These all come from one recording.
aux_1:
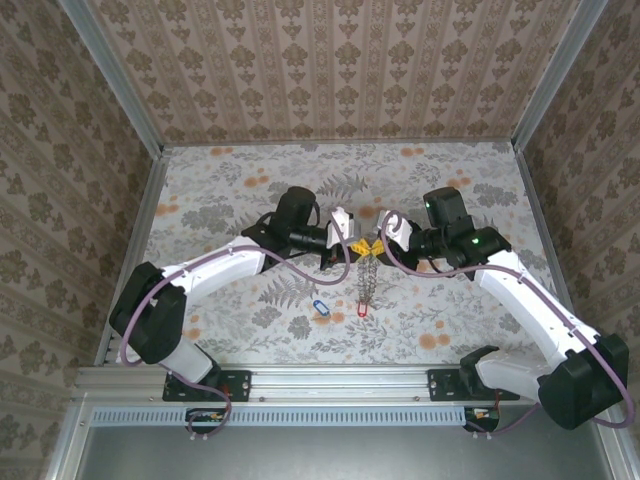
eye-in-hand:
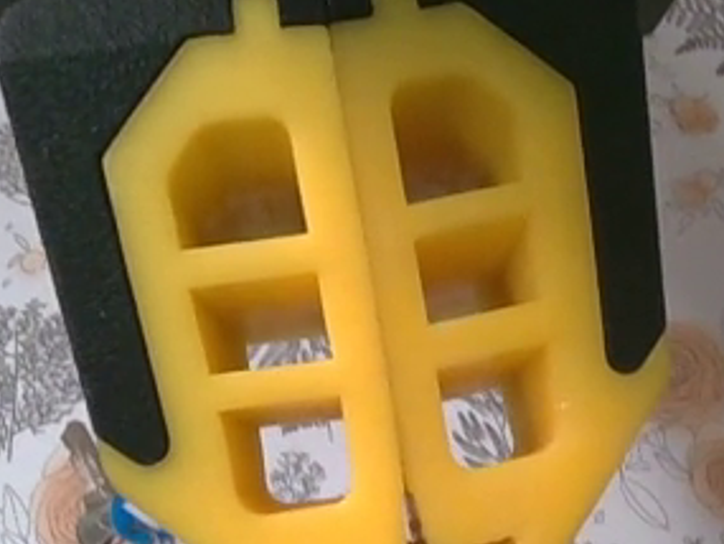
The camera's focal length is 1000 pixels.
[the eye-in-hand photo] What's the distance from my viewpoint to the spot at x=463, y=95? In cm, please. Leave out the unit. 8.7
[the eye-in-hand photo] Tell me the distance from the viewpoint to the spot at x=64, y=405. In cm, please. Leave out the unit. 33.5
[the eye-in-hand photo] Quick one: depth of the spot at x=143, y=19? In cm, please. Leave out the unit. 8.4
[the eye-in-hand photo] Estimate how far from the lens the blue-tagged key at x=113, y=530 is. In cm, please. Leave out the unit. 31.0
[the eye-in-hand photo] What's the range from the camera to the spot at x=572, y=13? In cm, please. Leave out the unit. 8.4
